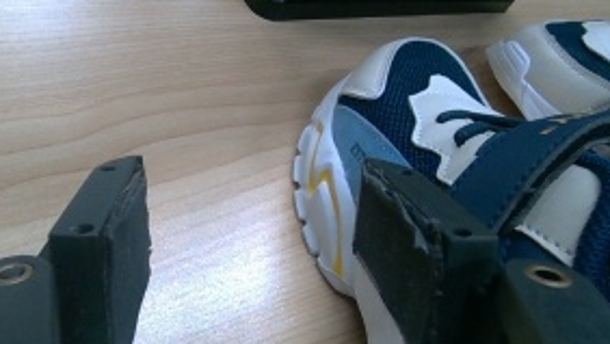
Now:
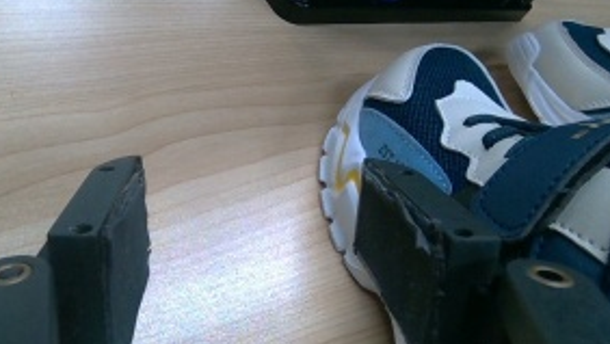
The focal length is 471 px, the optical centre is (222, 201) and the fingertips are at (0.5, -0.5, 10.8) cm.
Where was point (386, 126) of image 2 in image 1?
[358, 124]
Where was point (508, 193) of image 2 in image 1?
[475, 194]
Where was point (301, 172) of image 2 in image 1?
[275, 172]
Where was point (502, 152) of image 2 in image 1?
[474, 149]
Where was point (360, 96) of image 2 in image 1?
[334, 93]
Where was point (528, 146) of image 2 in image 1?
[498, 142]
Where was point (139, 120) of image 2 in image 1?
[105, 123]
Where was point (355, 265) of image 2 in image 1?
[330, 268]
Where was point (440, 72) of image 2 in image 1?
[414, 67]
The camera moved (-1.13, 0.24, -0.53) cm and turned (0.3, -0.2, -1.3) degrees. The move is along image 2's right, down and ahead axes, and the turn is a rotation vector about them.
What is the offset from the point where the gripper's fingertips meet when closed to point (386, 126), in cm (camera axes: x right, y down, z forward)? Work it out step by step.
Same point in image 1: (358, 124)
Lens distortion: small
With the camera's turn undone = (358, 124) rotated by (-0.3, 0.2, 1.3) degrees = (361, 130)
Parallax in x = 361 − 386 = -25 px
Pixels from centre = 361 − 222 = 139 px
Depth = (focal length × move right − pixels from centre × move ahead) ÷ parallax = (471 × (-1.13) − 139 × (-0.53)) ÷ (-25) = (-532.23 − (-73.67)) ÷ (-25) = -458.56 ÷ (-25) = 18.3 cm
Right of the camera = (x − centre x) × depth ÷ focal length = (386 − 222) × 18.3 ÷ 471 = 6.4 cm
Down from the camera = (y − centre y) × depth ÷ focal length = (126 − 201) × 18.3 ÷ 471 = -2.9 cm
Offset = (right, down, depth) − fingertips = (6.4, -2.9, 18.3) − (0.5, -0.5, 10.8) = (5.9, -2.4, 7.5) cm
Between the fingers? no
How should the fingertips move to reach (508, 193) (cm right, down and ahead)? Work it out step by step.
Same point in image 1: (475, 194)
Lens distortion: small
With the camera's turn undone = (475, 194) rotated by (-0.3, 0.2, 1.3) degrees = (477, 202)
Parallax in x = 477 − 508 = -31 px
Pixels from centre = 477 − 222 = 255 px
Depth = (focal length × move right − pixels from centre × move ahead) ÷ parallax = (471 × (-1.13) − 255 × (-0.53)) ÷ (-31) = (-532.23 − (-135.15)) ÷ (-31) = -397.08 ÷ (-31) = 12.8 cm
Right of the camera = (x − centre x) × depth ÷ focal length = (508 − 222) × 12.8 ÷ 471 = 7.8 cm
Down from the camera = (y − centre y) × depth ÷ focal length = (193 − 201) × 12.8 ÷ 471 = -0.2 cm
Offset = (right, down, depth) − fingertips = (7.8, -0.2, 12.8) − (0.5, -0.5, 10.8) = (7.3, 0.3, 2.0) cm
Between the fingers? no
